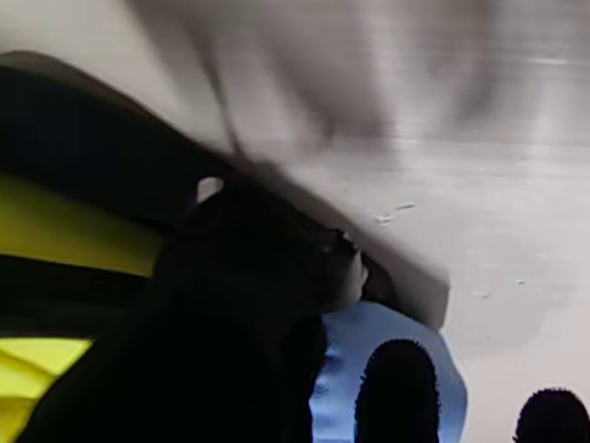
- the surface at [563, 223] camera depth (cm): 20
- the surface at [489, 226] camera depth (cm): 21
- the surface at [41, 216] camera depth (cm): 17
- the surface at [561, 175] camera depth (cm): 18
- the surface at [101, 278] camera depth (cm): 16
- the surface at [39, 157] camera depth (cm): 18
